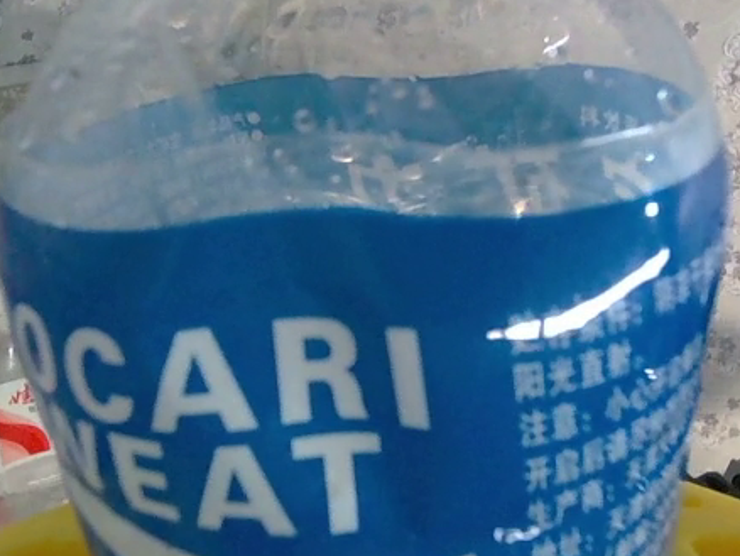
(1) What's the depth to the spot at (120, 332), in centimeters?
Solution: Roughly 5.1 cm from the viewpoint.
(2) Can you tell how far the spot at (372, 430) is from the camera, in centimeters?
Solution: Maybe 5.1 cm.
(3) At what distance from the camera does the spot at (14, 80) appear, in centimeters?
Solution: About 58.1 cm from the camera.
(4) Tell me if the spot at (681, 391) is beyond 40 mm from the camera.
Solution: Yes
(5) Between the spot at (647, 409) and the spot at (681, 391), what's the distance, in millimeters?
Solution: Somewhere around 5 mm.
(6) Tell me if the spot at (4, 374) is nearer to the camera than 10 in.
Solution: No
